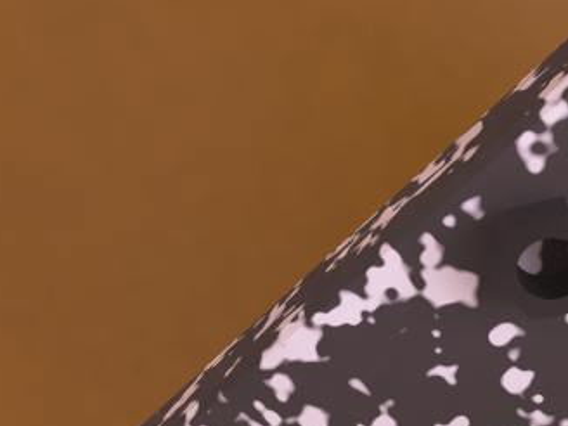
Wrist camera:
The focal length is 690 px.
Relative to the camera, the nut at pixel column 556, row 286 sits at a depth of 0.129m.
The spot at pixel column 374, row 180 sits 1.030m from the camera.
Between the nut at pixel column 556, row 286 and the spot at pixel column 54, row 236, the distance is 1.141m.
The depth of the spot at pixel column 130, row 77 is 1.055m.
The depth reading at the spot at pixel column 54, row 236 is 1.183m.
